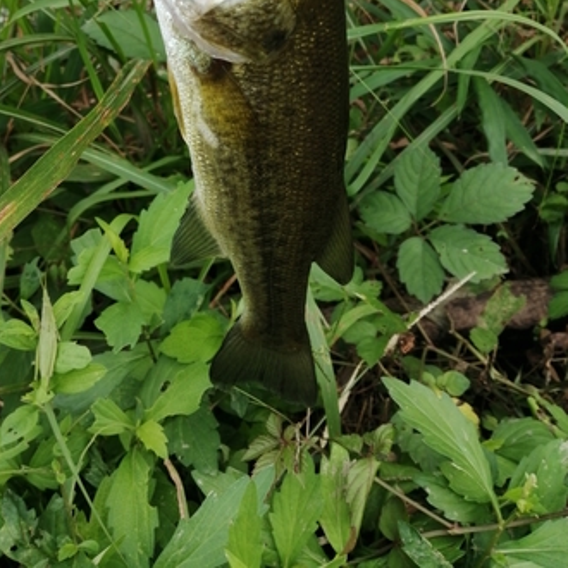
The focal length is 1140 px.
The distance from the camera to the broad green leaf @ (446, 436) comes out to 41.7 cm.
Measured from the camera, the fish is 40.8 cm away.
